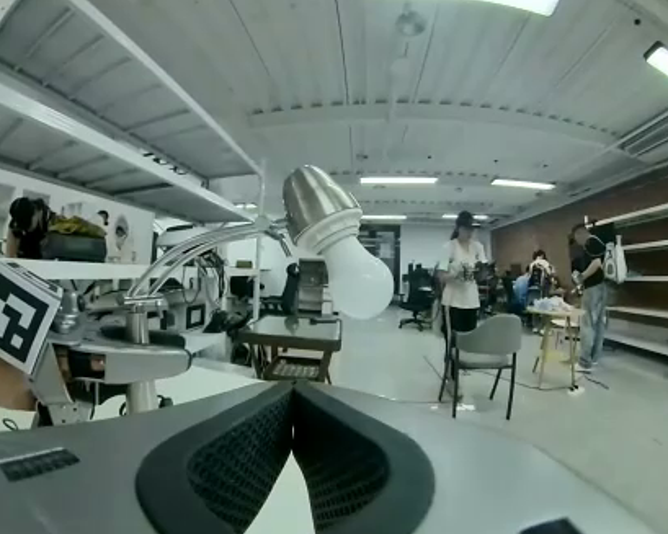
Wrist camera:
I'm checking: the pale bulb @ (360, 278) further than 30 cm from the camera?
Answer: no
